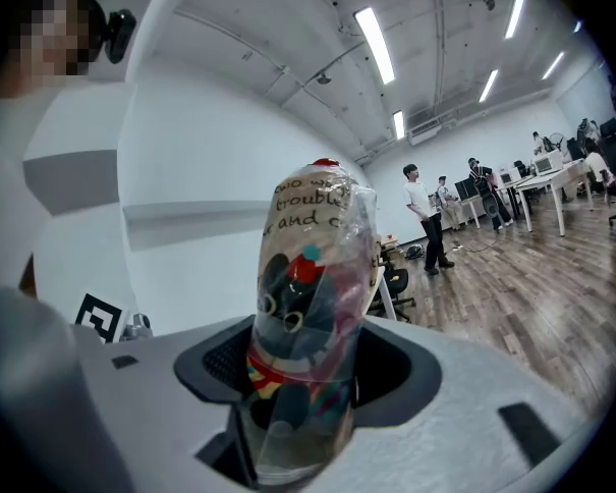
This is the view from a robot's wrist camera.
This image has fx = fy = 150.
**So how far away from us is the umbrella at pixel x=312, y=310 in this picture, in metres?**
0.075 m.

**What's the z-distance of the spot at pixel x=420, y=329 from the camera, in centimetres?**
7.4 cm.

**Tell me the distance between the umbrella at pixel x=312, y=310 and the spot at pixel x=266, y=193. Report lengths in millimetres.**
1098 mm.

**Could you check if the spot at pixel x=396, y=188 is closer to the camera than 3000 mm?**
No.

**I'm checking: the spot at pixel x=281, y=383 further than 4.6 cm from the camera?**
Yes.

